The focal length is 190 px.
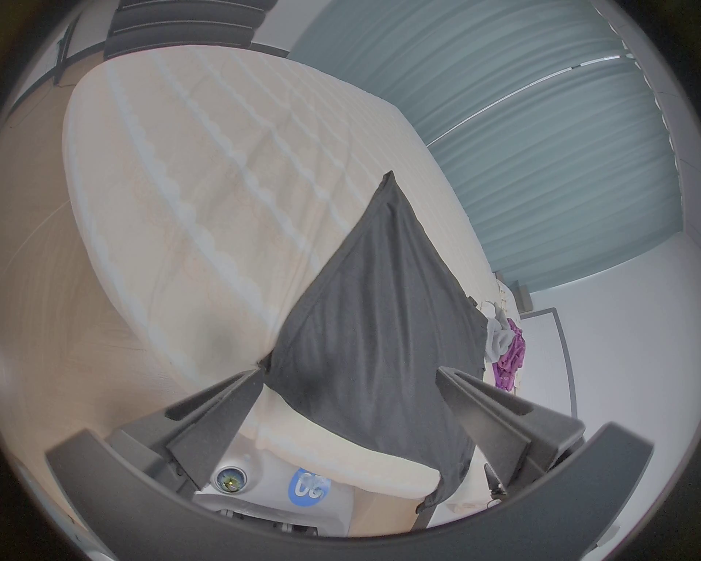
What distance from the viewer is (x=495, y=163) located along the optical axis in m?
1.063

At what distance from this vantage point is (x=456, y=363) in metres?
0.351

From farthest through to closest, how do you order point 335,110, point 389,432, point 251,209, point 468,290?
point 468,290 → point 335,110 → point 389,432 → point 251,209

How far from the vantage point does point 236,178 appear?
158 millimetres

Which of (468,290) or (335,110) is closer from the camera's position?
(335,110)

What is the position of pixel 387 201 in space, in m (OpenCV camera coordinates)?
(0.071, -0.148, 0.336)

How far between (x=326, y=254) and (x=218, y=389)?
0.169m

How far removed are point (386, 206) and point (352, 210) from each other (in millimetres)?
92

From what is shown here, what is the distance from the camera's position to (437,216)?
1.859 feet

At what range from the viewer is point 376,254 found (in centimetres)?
25.9

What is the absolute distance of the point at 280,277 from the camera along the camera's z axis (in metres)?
0.167

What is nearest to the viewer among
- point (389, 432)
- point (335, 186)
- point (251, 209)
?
point (251, 209)

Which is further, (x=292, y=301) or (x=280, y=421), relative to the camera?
(x=292, y=301)

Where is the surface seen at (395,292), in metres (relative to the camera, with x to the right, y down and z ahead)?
(0.066, 0.017, 0.267)

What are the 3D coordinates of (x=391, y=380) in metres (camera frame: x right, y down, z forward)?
(0.051, 0.122, 0.212)

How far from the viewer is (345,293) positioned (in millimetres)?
205

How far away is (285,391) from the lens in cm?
12.9

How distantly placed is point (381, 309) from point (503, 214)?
5.573ft

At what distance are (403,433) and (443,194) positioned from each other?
0.919 metres

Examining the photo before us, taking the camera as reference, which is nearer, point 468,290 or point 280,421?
point 280,421

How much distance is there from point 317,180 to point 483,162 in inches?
61.63

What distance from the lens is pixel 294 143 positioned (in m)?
0.226

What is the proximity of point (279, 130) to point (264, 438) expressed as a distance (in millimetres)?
349
